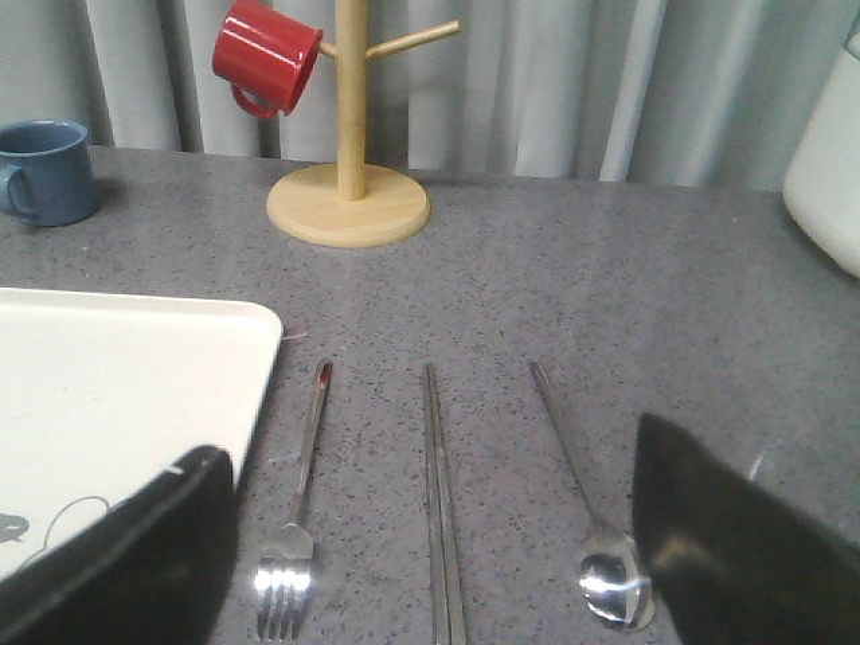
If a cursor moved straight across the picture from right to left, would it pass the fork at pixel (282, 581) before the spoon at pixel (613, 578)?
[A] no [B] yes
[A]
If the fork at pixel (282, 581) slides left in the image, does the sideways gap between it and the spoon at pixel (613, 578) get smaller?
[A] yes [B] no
[B]
